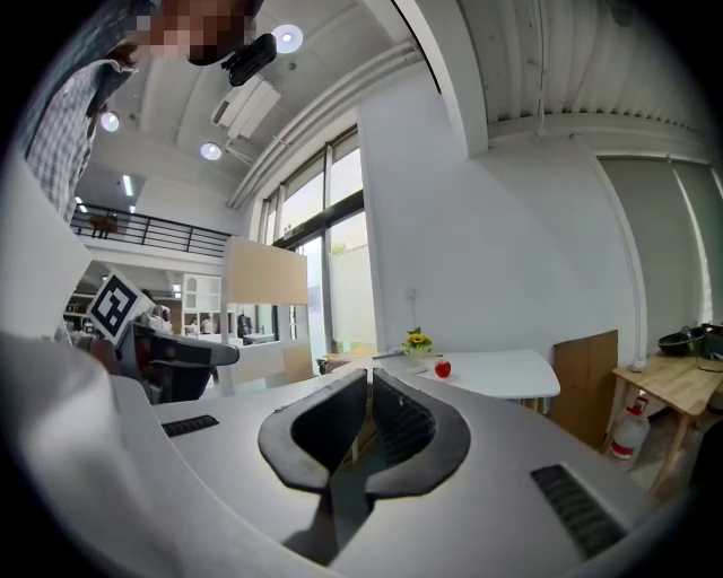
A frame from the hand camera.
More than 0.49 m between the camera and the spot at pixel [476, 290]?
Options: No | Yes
Yes
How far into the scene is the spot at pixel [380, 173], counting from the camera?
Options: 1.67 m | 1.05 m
1.67 m
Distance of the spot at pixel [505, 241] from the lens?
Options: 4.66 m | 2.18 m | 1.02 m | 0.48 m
1.02 m
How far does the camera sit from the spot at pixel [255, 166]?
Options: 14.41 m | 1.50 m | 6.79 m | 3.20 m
3.20 m
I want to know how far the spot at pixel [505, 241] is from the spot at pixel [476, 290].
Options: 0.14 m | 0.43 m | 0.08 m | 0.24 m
0.43 m
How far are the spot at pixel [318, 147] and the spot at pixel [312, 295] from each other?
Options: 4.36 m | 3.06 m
3.06 m
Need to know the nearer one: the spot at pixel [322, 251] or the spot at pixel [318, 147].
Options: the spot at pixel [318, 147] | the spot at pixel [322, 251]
the spot at pixel [322, 251]
